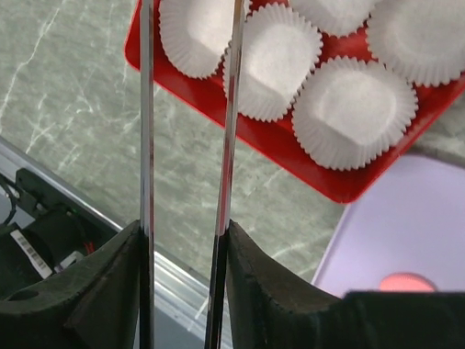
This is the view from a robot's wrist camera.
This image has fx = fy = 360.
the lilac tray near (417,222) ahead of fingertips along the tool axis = 3 inches
